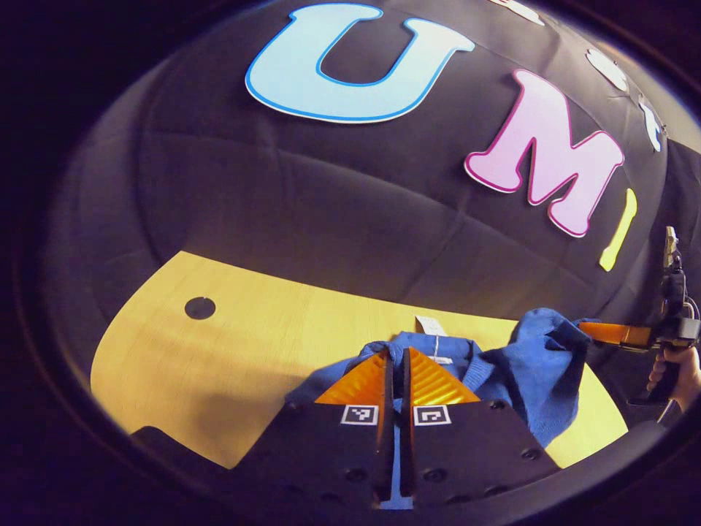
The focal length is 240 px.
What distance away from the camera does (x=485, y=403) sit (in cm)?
6.2

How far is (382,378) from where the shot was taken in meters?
0.102

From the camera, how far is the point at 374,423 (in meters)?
0.063

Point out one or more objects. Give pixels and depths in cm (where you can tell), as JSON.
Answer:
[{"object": "blue button-up garment", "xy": [534, 372]}, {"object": "yellow table", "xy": [220, 351], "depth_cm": 31.8}, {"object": "white tag", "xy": [431, 326]}]

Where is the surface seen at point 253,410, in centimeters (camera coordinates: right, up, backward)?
(-15.4, -23.5, -25.2)

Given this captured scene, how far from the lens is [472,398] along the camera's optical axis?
74 millimetres

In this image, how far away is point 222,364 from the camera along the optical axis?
0.300 m

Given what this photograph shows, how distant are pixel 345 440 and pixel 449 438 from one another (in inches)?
1.32

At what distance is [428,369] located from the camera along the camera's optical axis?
0.106 metres

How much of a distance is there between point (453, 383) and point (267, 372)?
0.317m

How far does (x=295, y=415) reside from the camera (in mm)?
69

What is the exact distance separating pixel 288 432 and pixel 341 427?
19 millimetres

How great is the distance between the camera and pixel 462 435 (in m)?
0.048

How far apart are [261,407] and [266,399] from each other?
1.6cm

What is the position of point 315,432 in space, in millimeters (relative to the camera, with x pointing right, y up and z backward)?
(-16, -64, -59)
